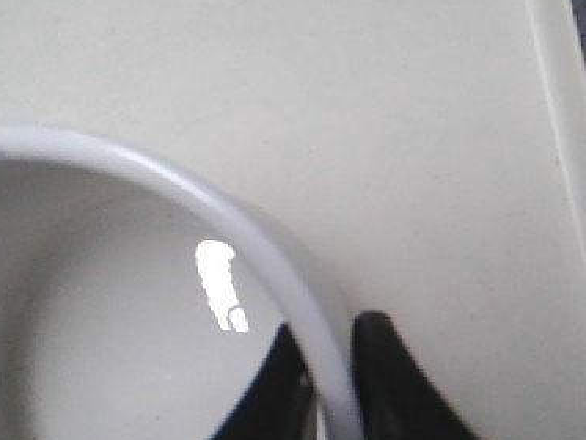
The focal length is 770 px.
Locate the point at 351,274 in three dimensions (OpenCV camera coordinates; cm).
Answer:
(1.8, 1.6, 23.5)

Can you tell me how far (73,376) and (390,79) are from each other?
0.128 m

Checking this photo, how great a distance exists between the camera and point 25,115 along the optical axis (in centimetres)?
23.6

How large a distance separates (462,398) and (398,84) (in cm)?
9.8

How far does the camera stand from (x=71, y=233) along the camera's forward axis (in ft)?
0.590

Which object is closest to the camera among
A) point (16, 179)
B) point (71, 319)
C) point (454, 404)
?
point (16, 179)

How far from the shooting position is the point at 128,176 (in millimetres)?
110

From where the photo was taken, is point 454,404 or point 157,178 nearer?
point 157,178

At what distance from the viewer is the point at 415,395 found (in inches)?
3.55

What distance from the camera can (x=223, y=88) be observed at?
24.0 centimetres

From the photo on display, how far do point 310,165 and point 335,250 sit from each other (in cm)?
2.7

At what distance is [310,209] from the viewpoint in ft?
0.779

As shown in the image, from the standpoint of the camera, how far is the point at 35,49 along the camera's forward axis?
0.782ft

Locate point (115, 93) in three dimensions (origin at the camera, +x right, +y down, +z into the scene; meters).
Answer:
(-0.054, -0.039, 0.238)

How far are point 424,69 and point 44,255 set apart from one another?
0.131 metres

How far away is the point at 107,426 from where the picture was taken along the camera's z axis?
0.187 meters

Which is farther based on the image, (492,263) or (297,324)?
(492,263)

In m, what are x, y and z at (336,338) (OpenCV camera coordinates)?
(0.006, 0.016, 0.105)

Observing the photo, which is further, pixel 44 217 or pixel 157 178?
pixel 44 217

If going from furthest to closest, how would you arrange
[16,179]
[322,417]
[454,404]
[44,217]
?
1. [454,404]
2. [44,217]
3. [16,179]
4. [322,417]

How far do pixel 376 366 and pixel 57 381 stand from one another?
0.113 meters

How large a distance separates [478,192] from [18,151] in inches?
6.35

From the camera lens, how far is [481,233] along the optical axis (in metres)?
0.239
